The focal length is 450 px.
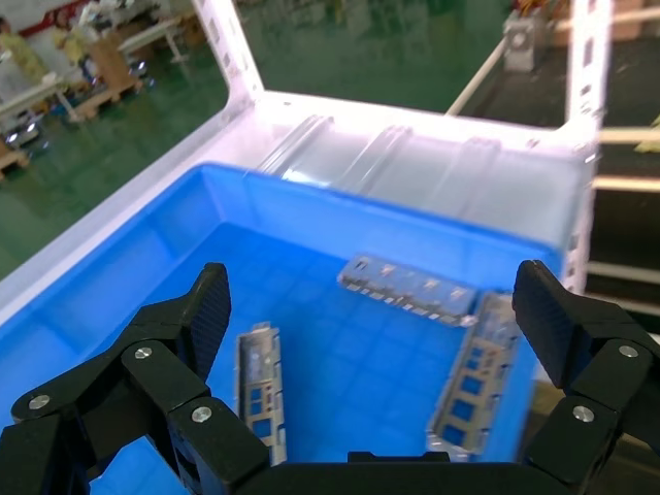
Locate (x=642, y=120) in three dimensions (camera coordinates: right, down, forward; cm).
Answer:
(70.9, -28.9, 98.9)

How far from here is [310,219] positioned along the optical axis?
1.390 ft

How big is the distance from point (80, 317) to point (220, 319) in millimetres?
289

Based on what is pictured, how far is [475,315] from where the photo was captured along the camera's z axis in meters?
0.344

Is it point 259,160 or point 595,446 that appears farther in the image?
point 259,160

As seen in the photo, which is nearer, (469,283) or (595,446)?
(595,446)

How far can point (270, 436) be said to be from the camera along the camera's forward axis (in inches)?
11.97

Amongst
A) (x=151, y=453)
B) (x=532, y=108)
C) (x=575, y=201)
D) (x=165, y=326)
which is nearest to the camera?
(x=165, y=326)

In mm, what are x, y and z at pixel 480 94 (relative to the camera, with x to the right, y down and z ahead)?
(443, -452, 1311)

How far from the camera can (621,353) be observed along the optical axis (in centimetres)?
9.9

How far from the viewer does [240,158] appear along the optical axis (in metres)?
0.592

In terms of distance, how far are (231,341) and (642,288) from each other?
135.5 cm

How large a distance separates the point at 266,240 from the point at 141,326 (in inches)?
13.50

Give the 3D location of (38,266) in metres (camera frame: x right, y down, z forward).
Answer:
(-0.292, 0.019, 0.456)

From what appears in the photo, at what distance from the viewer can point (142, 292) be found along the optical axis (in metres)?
0.426

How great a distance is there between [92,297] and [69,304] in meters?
0.019

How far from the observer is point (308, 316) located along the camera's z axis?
0.387 meters

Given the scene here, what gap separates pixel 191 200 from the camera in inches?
17.66

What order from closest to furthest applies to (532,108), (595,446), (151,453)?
1. (595,446)
2. (151,453)
3. (532,108)

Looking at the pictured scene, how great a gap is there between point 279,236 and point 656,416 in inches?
15.25

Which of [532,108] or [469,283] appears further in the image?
[532,108]

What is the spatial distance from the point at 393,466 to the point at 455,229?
28.9 cm

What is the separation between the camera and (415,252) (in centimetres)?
37.9
